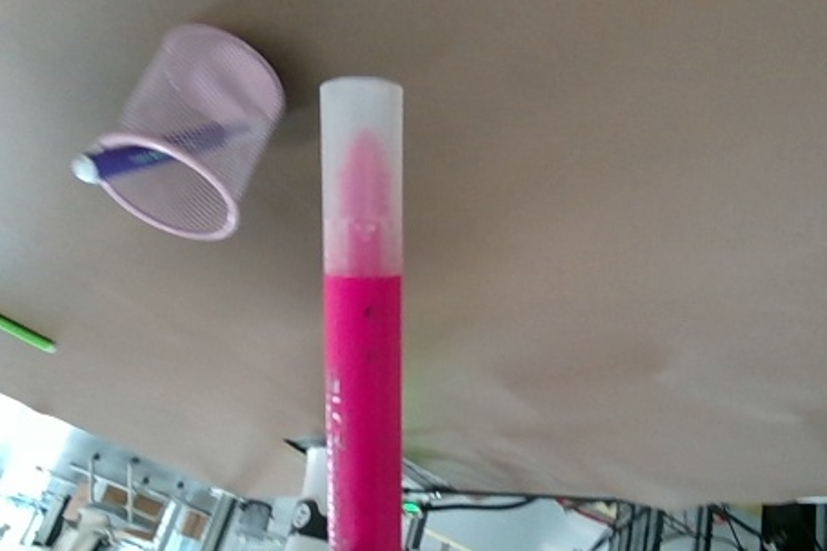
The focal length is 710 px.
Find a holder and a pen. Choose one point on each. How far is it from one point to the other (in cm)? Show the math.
Holder: at (186, 133), depth ≈ 39.8 cm
Pen: at (131, 160), depth ≈ 41.0 cm
Gap in the image plane ≈ 3.8 cm
Depth gap = 41.0 − 39.8 = 1.2 cm
Distance = √(gap in the image plane² + depth gap²) = √(3.8² + 1.2²) = 4.0 cm
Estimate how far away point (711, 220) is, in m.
0.459
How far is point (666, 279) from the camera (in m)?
0.526
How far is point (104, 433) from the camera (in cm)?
148.2
